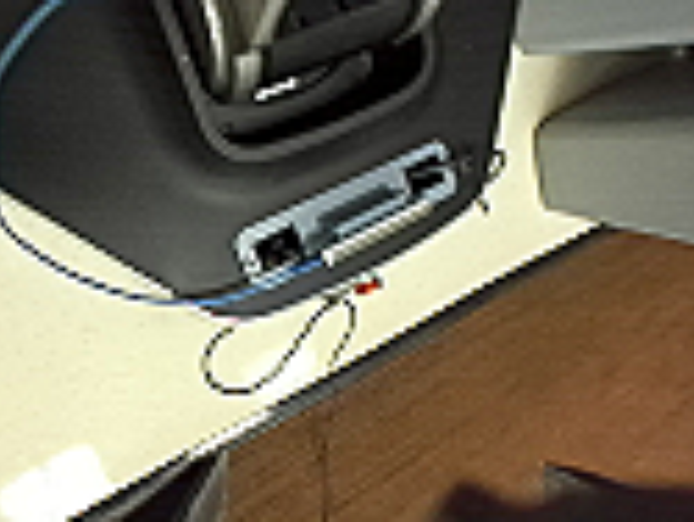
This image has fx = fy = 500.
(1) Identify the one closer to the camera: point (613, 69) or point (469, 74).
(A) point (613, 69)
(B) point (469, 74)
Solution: (B) point (469, 74)
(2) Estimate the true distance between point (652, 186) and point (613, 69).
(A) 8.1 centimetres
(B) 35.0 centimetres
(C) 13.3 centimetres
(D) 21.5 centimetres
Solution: (B) 35.0 centimetres
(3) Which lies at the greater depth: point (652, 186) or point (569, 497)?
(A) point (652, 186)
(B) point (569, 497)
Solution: (A) point (652, 186)
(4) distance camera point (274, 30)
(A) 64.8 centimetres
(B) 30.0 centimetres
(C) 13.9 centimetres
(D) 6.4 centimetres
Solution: (B) 30.0 centimetres
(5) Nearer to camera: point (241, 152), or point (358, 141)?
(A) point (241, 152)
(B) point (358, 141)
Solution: (A) point (241, 152)
